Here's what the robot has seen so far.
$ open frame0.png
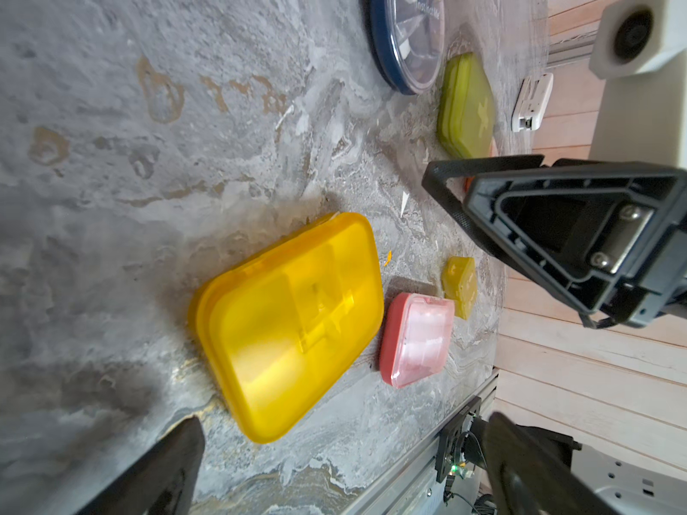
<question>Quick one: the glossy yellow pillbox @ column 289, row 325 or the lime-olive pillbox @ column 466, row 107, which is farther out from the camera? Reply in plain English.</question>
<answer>The lime-olive pillbox is the more distant one.</answer>
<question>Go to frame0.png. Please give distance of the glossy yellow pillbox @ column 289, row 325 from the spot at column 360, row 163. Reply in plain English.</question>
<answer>That's roughly 10.2 centimeters.</answer>
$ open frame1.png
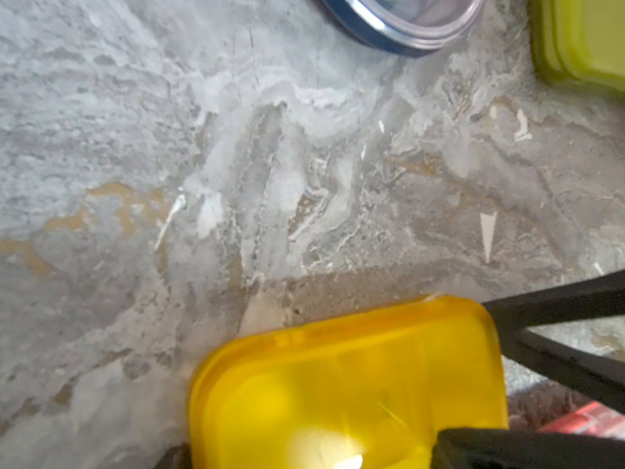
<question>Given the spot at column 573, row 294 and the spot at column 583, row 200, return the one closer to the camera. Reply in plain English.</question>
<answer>The spot at column 573, row 294 is nearer the lens.</answer>
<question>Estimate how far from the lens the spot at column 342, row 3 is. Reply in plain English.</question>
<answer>Close to 10.6 centimeters.</answer>
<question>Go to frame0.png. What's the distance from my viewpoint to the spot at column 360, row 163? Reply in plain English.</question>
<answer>The spot at column 360, row 163 sits about 17.4 centimeters away.</answer>
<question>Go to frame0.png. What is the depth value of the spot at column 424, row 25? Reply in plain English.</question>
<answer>Roughly 16.9 centimeters from the viewpoint.</answer>
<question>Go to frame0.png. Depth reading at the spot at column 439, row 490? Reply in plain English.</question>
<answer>39.7 centimeters, roughly.</answer>
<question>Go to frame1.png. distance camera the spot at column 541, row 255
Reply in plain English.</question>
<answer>16.1 centimeters.</answer>
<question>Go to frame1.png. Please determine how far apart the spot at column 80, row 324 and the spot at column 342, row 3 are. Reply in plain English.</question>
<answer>About 10.1 centimeters, straight-line.</answer>
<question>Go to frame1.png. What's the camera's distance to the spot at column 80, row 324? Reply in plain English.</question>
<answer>8.4 centimeters or so.</answer>
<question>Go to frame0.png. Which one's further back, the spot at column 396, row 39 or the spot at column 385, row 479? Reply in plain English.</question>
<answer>The more distant is the spot at column 385, row 479.</answer>
